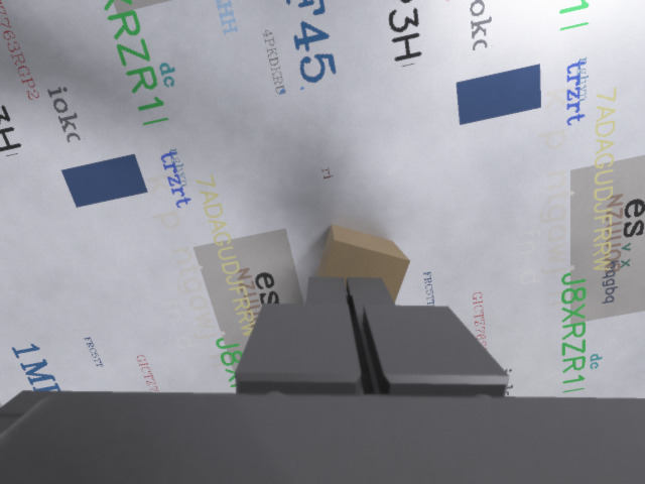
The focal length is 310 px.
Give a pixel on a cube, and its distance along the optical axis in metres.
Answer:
(363,258), 0.130 metres

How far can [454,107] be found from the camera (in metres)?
0.147

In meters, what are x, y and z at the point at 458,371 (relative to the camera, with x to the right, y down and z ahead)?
(0.025, 0.024, 0.057)

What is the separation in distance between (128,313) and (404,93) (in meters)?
0.188

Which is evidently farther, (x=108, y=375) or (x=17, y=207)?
(x=108, y=375)

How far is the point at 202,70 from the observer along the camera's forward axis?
5.61 inches

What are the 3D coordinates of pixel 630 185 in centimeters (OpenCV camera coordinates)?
(15.7, -2.9, 15.6)

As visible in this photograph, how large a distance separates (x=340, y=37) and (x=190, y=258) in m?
0.132

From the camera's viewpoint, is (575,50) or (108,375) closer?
(575,50)

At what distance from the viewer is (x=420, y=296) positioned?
17.2 centimetres

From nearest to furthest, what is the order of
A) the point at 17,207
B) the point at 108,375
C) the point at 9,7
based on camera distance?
the point at 9,7 → the point at 17,207 → the point at 108,375

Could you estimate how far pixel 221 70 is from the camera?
0.143 m

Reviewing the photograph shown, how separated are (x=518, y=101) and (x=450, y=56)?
0.128ft

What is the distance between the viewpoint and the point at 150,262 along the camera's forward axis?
16.6cm

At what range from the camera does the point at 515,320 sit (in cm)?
17.5

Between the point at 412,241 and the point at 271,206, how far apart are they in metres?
0.077

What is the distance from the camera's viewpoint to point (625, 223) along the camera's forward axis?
0.161 m

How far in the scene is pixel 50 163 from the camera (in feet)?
0.503
